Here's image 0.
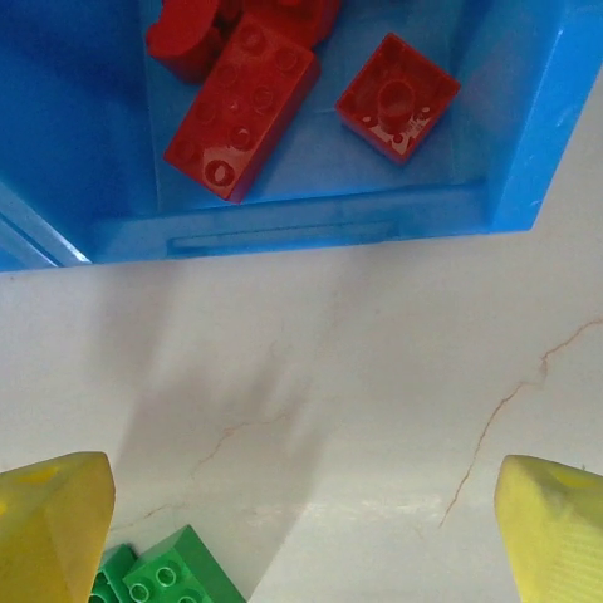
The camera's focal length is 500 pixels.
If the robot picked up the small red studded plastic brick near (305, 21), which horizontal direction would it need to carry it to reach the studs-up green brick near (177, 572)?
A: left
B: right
A
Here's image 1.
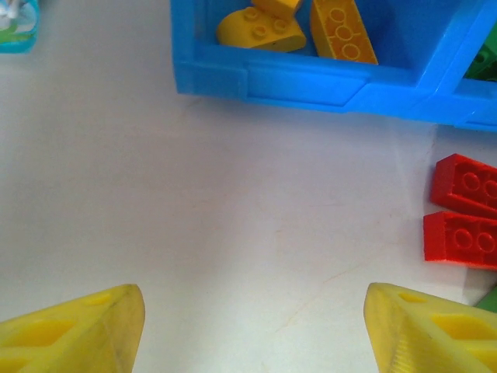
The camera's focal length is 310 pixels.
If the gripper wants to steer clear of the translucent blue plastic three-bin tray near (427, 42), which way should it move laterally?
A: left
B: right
A
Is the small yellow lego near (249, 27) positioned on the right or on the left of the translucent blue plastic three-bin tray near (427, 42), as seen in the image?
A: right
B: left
B
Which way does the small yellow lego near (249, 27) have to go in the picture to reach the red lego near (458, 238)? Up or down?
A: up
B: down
B
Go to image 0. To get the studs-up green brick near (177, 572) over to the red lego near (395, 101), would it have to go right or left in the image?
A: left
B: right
B
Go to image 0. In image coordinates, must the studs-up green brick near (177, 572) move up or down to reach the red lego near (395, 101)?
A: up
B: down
A
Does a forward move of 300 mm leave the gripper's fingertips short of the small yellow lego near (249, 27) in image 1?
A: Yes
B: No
B
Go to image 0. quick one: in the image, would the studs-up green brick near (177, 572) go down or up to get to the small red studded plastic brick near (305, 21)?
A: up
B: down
A
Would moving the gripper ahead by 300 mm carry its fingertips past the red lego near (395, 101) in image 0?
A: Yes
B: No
A
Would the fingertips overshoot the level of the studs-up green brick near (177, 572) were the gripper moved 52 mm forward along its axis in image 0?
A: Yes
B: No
B
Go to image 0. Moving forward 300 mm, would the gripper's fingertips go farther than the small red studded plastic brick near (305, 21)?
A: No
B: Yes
B
